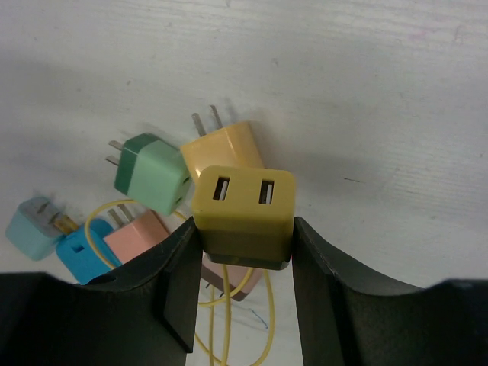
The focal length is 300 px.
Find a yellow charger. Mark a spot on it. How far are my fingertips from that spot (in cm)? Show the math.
Where the fingertips would meet: pixel (247, 223), depth ≈ 14.9 cm
Yellow charger: pixel (229, 146), depth ≈ 16.9 cm
Ahead = object depth - fingertip depth = 16.9 - 14.9 = 2.0 cm
Right of the fingertips ≈ -1.0 cm
Down from the fingertips ≈ -4.1 cm
Total distance = sqrt(ahead^2 + right^2 + down^2) = sqrt(2.0^2 + (-1.0)^2 + (-4.1)^2) = 4.7 cm
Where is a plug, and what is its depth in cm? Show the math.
Pixel: (242, 206)
Edges: (193, 213), (292, 221)
Apparent size = sqrt((292 - 193)^2 + (221 - 213)^2) = 99 px
True size ≈ 3.8 cm
Distance from the camera = focal length * true size / apparent size = 300 * 3.8 / 99 = 11.5 cm
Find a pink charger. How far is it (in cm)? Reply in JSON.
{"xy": [145, 232], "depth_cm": 22.0}
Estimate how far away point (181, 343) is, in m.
0.096
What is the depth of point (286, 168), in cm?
19.2
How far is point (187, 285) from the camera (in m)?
0.107
